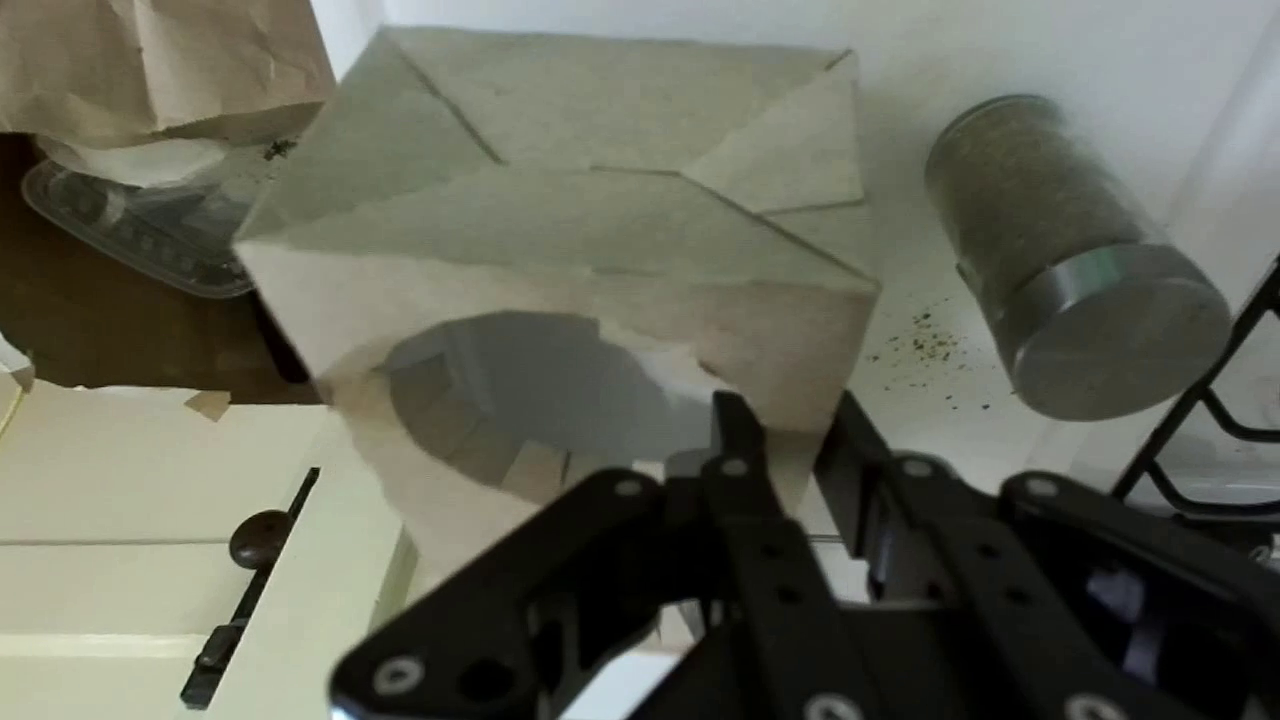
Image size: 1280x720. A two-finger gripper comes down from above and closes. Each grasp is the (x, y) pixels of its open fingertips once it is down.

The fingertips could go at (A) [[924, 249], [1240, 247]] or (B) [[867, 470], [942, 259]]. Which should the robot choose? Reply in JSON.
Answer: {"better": "A", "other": "slips"}

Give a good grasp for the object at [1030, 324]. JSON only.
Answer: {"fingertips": [[942, 341], [1215, 199]]}

